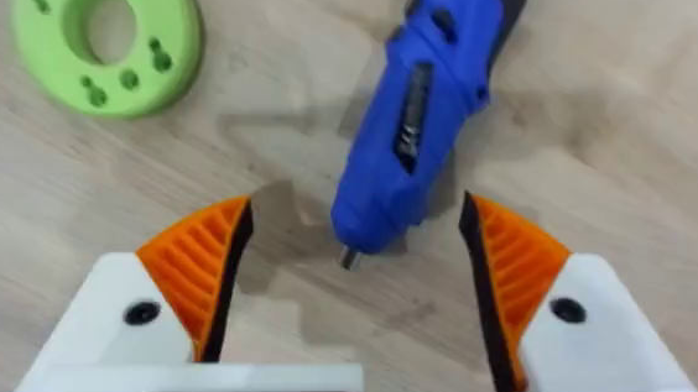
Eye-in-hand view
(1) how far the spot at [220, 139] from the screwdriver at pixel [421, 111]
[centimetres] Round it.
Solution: ~11 cm
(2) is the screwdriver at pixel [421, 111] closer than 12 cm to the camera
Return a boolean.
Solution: false
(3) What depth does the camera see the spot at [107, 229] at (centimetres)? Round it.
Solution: ~26 cm
